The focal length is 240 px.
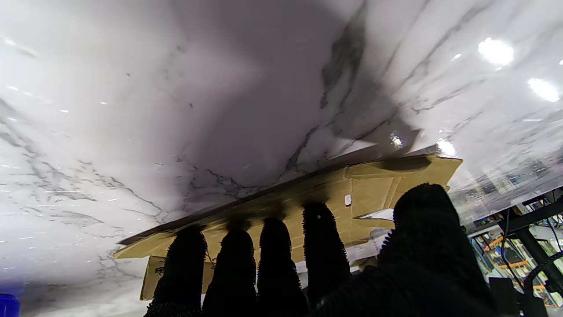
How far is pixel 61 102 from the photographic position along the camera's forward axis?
2.34 inches

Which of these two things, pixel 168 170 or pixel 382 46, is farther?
pixel 168 170

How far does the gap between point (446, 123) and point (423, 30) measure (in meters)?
0.07

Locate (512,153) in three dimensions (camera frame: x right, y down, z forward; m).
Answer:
(0.206, -0.006, 0.207)

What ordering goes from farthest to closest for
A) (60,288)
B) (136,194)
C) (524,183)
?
(524,183) → (60,288) → (136,194)

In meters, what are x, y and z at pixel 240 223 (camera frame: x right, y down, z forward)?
(-0.020, 0.034, 0.133)

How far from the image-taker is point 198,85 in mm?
66

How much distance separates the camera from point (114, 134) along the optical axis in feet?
0.24

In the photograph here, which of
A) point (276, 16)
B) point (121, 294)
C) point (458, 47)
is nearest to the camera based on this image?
point (276, 16)

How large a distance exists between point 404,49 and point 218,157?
7.5 cm

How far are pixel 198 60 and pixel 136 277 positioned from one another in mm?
241

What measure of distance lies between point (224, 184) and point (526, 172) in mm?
391

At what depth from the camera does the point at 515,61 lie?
3.74 inches

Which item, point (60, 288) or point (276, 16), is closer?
point (276, 16)

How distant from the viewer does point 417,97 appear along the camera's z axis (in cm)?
9.8

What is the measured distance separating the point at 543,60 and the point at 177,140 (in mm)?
153

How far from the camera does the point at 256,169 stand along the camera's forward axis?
0.370 feet

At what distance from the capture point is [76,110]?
0.06 m

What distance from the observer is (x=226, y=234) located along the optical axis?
0.442 feet

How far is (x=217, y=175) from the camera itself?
0.356 ft

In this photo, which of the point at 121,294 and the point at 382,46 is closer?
the point at 382,46

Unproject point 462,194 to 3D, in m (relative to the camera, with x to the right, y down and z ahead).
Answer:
(0.241, 0.044, 0.309)

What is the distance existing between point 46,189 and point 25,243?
5.7 centimetres
